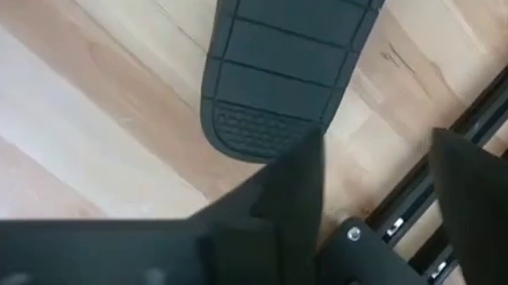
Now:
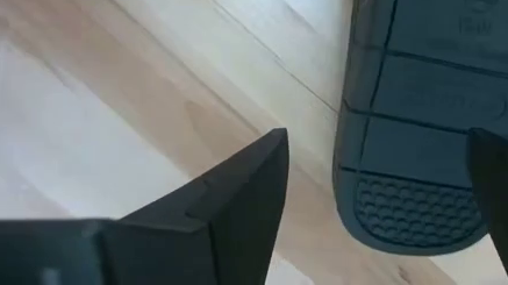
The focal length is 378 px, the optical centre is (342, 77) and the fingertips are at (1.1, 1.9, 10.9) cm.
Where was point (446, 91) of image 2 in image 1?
[279, 48]
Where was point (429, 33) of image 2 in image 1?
[267, 6]
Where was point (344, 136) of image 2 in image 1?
[205, 73]
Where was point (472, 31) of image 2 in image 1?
[298, 8]
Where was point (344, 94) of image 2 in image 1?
[211, 43]
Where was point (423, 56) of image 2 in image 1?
[262, 22]
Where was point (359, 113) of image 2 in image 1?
[216, 59]
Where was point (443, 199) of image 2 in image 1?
[278, 124]
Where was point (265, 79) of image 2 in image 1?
[152, 25]
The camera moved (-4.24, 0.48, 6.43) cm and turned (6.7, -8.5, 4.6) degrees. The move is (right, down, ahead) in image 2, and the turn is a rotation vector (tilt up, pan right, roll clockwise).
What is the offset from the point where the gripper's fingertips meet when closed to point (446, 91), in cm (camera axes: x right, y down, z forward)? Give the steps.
In image 1: (279, 48)
Lens distortion: small
Without the rotation = (279, 48) rotated by (-6.7, 8.5, -4.6) degrees = (335, 95)
Disparity in x = 335 - 446 = -111 px
Pixels from centre = 335 - 342 = -7 px
Depth = (focal length * move right - pixels from centre * move ahead) / disparity = (378 * (-4.24) - (-7) * 6.43) / (-111) = (-1602.72 - (-45.01)) / (-111) = -1557.71 / (-111) = 14.0 cm
Right of the camera = (x - centre x) * depth / focal length = (446 - 342) * 14.0 / 378 = 3.9 cm
Down from the camera = (y - centre y) * depth / focal length = (91 - 77) * 14.0 / 378 = 0.5 cm
From the fingertips = (right, down, depth) - fingertips = (3.9, 0.5, 14.0) - (1.1, 1.9, 10.9) = (2.8, -1.4, 3.1) cm
Between the fingers? no
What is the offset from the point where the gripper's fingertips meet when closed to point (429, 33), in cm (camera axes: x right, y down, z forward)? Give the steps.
In image 1: (267, 6)
Lens distortion: small
Without the rotation = (267, 6) rotated by (-6.7, 8.5, -4.6) degrees = (321, 56)
Disparity in x = 321 - 429 = -108 px
Pixels from centre = 321 - 342 = -21 px
Depth = (focal length * move right - pixels from centre * move ahead) / disparity = (378 * (-4.24) - (-21) * 6.43) / (-108) = (-1602.72 - (-135.03)) / (-108) = -1467.69 / (-108) = 13.6 cm
Right of the camera = (x - centre x) * depth / focal length = (429 - 342) * 13.6 / 378 = 3.1 cm
Down from the camera = (y - centre y) * depth / focal length = (33 - 77) * 13.6 / 378 = -1.6 cm
From the fingertips = (right, down, depth) - fingertips = (3.1, -1.6, 13.6) - (1.1, 1.9, 10.9) = (2.0, -3.5, 2.7) cm
Between the fingers? no
